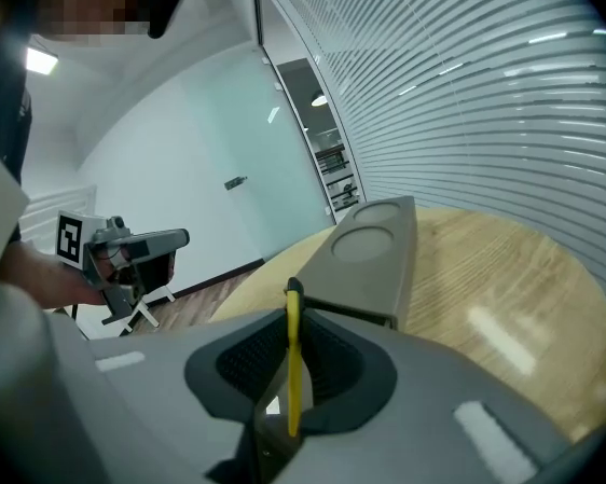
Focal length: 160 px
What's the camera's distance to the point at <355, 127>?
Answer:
about 2.0 ft
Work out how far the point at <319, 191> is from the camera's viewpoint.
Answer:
about 5.4 ft
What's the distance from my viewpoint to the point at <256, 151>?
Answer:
about 4.5 ft
